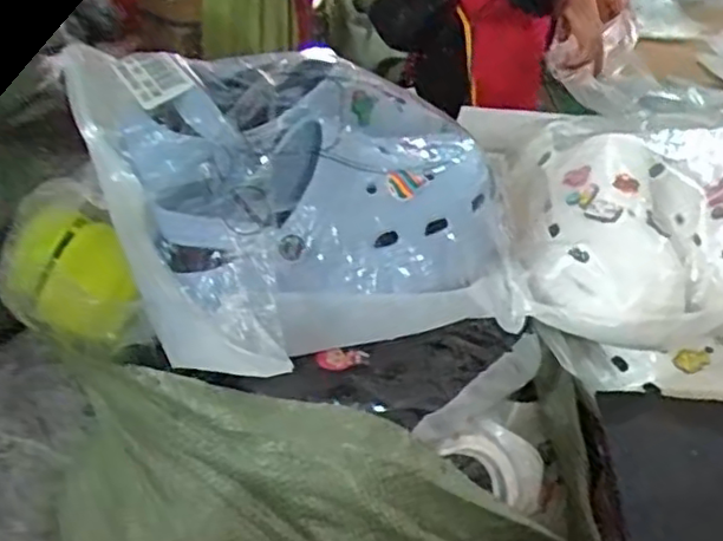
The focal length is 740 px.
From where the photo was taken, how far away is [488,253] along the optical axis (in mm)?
528

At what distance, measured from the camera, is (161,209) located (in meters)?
0.452

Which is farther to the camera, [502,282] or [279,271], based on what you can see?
[502,282]

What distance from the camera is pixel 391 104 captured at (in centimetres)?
54.9

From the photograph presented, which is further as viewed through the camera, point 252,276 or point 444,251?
point 444,251

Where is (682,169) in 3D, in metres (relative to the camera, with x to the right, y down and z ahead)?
(0.253, -0.080, 0.578)

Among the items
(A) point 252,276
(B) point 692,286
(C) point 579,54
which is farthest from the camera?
(C) point 579,54

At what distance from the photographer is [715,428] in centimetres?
51.3

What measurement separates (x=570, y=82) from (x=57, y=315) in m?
0.858

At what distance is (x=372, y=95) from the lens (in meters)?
0.528

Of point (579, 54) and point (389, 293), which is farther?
point (579, 54)

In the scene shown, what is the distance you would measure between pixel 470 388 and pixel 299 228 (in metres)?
0.173

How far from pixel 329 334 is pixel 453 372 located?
9.9cm

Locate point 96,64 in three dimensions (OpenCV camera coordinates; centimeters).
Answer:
(-17.8, -13.8, 50.0)

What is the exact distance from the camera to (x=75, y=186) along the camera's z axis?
0.526m

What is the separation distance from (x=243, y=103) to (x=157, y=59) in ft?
0.280

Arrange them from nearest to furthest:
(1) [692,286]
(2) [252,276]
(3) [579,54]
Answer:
1. (2) [252,276]
2. (1) [692,286]
3. (3) [579,54]

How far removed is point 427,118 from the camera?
570 millimetres

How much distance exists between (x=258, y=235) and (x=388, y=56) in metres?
1.092

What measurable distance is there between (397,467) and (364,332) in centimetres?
8.8

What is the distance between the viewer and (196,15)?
1.982 m

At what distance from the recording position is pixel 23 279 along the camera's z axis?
0.495m

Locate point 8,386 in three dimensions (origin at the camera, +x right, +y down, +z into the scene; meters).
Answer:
(-0.684, 0.226, 1.441)
